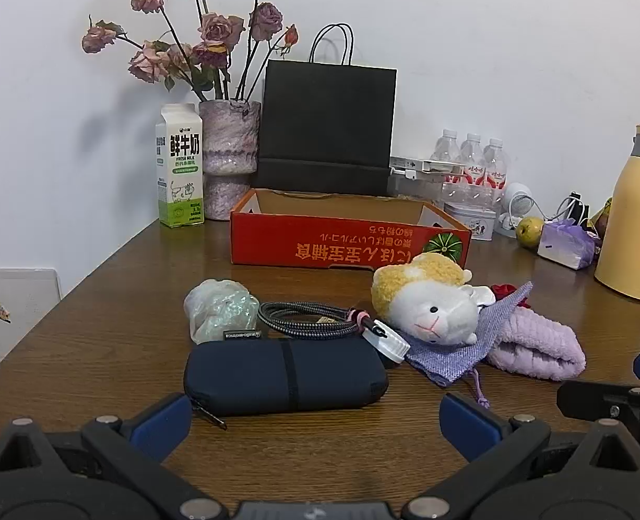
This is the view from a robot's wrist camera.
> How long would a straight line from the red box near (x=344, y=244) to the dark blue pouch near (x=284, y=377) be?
28.7 cm
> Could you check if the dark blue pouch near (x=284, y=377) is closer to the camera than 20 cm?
no
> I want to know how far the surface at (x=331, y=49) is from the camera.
77.2 cm
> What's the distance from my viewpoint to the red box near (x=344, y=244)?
50.9 cm
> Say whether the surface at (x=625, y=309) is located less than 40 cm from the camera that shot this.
no
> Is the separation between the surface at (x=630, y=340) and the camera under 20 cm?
no
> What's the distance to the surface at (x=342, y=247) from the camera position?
51.1 cm
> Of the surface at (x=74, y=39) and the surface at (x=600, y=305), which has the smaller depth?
the surface at (x=600, y=305)
